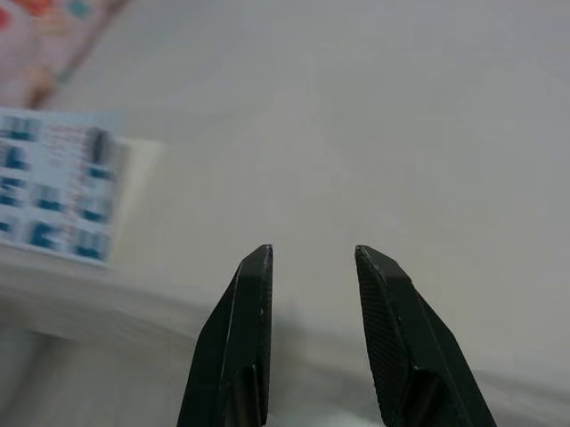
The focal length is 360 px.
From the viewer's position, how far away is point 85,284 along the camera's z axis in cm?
31.0

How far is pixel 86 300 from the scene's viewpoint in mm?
310

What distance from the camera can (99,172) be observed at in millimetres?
333

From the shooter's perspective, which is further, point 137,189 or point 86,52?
point 86,52

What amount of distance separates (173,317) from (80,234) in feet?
0.403

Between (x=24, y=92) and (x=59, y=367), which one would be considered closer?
(x=24, y=92)

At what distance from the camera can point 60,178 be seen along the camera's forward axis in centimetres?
34.7

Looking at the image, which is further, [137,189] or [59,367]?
[59,367]

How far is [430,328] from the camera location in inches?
2.87

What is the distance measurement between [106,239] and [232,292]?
0.913ft

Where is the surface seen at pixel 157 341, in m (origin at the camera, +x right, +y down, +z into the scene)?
(-0.102, 0.104, 0.292)

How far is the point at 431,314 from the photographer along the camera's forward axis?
3.05 inches

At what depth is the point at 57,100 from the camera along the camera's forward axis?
0.492m

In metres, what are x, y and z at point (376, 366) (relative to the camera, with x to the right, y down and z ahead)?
(0.021, 0.036, 0.086)

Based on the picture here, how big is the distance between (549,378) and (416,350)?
22.6cm

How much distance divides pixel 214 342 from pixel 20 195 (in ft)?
1.259

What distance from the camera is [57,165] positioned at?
0.350m
